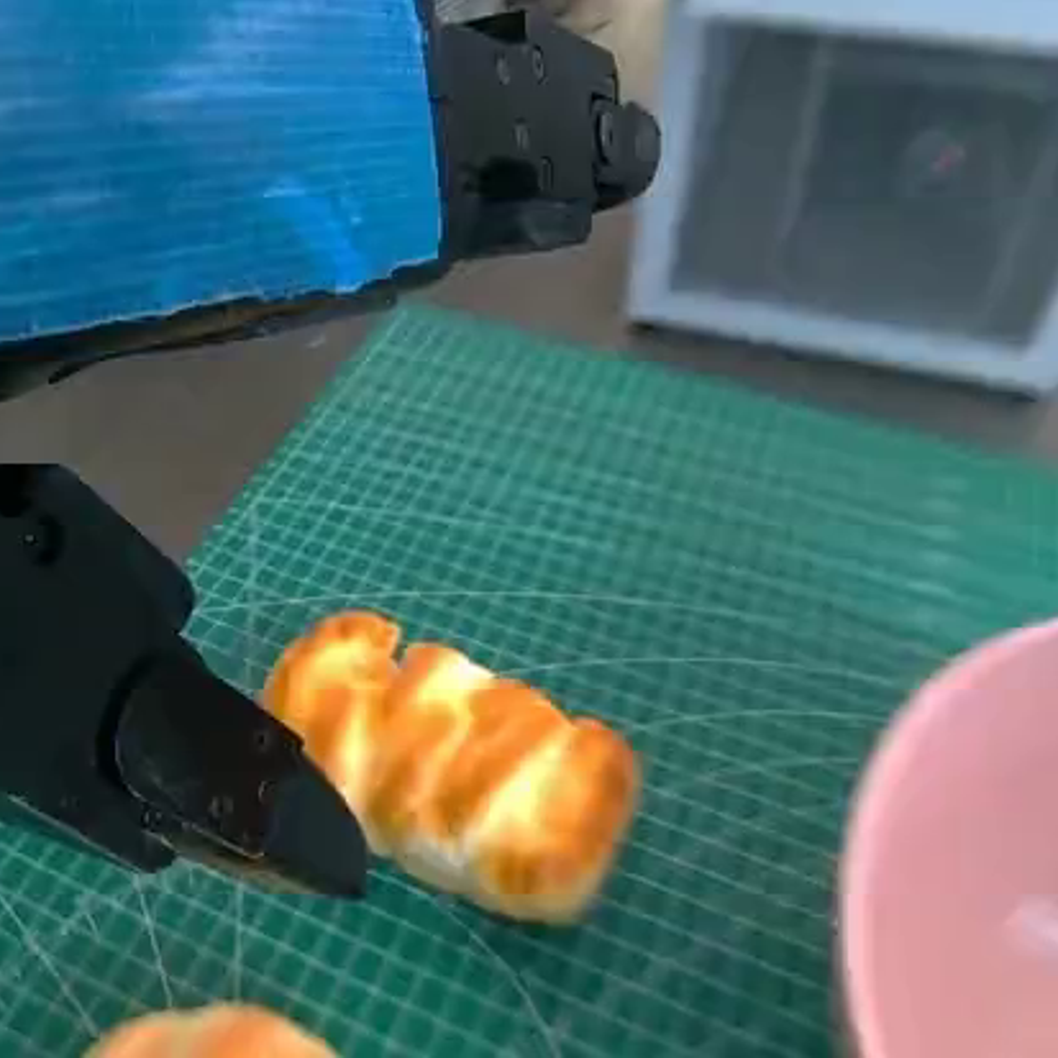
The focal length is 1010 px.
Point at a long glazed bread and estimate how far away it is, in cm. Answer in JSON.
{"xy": [454, 762], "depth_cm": 27.3}
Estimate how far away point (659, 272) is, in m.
0.460
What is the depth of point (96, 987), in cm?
27.0
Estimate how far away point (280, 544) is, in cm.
38.2
